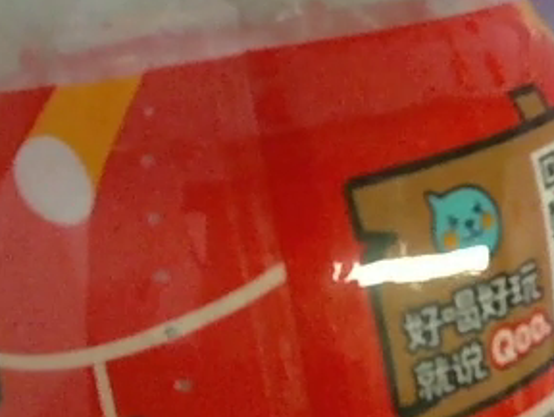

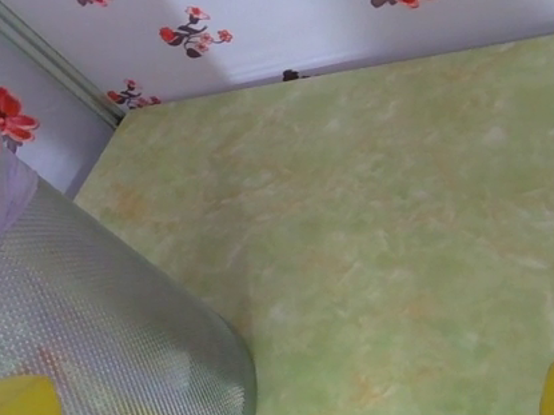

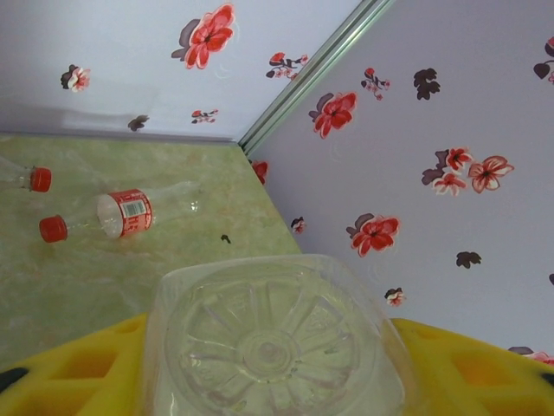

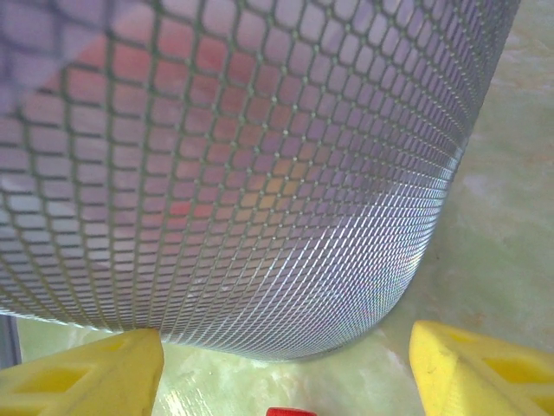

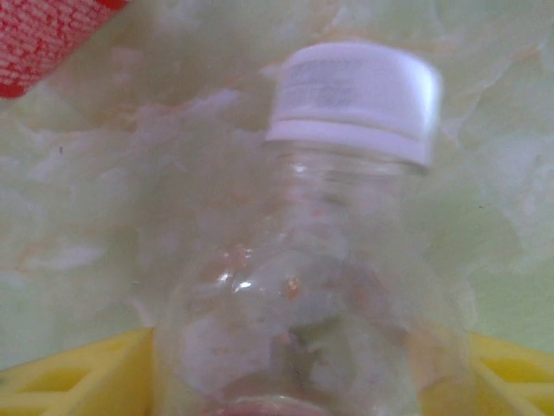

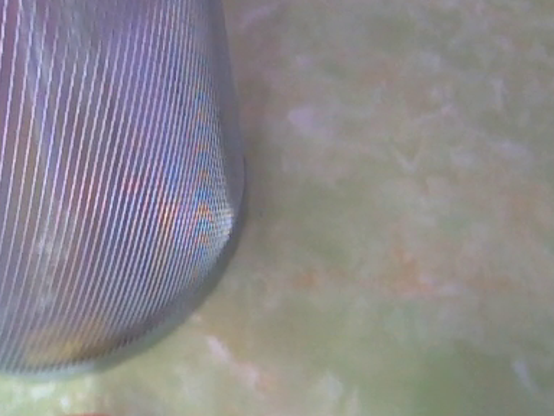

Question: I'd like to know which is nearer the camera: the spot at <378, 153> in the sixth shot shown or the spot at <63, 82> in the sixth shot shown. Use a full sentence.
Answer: The spot at <63, 82> in the sixth shot shown is closest.

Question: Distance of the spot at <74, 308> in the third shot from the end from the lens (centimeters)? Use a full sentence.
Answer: The camera is 7.6 cm from the spot at <74, 308> in the third shot from the end.

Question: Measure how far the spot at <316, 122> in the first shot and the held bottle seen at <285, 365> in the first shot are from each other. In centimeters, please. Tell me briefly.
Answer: roughly 1.6 cm

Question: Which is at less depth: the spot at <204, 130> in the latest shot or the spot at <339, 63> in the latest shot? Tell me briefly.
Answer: The spot at <204, 130> in the latest shot sits closer.

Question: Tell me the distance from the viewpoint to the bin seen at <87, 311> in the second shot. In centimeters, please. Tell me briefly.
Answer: Estimated at 30.6 cm.

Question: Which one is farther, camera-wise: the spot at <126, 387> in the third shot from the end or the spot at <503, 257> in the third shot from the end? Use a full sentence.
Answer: The spot at <503, 257> in the third shot from the end, it's more distant.

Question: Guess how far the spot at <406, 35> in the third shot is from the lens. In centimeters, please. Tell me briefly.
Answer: I'd estimate 64.1 cm.

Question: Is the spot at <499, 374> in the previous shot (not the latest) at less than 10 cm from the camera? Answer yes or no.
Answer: Yes.

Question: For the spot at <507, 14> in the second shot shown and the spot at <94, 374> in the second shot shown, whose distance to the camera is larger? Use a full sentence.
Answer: I'd go with the spot at <507, 14> in the second shot shown.

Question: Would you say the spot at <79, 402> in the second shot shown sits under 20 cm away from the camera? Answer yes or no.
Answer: No.

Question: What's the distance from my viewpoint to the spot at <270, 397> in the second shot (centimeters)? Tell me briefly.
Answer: About 43.4 cm from the camera.

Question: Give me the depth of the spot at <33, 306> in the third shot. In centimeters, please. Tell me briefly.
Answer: Roughly 37.2 cm.

